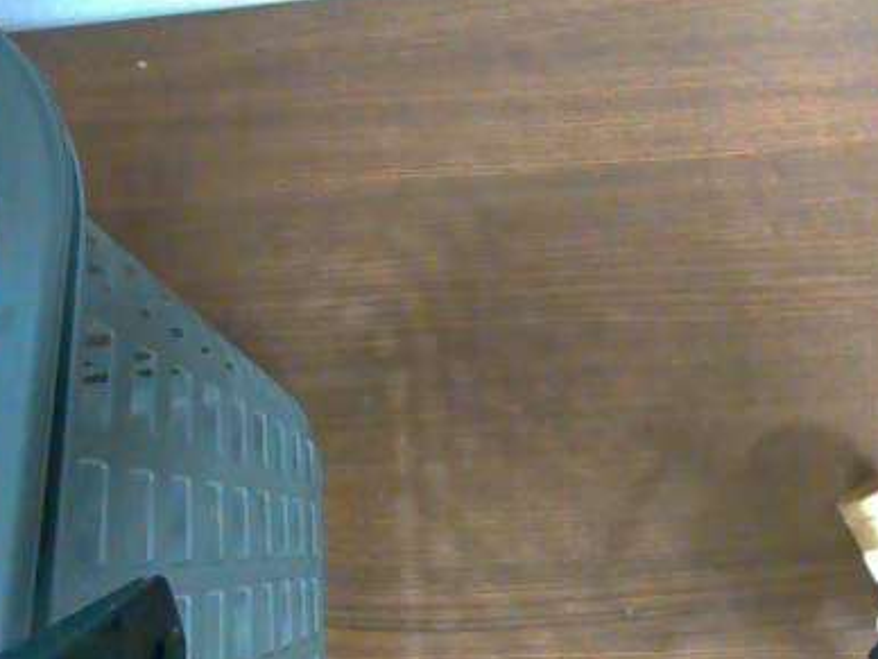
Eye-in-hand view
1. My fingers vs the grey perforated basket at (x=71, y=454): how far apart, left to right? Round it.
left 0.10 m
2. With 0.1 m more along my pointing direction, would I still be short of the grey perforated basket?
nope
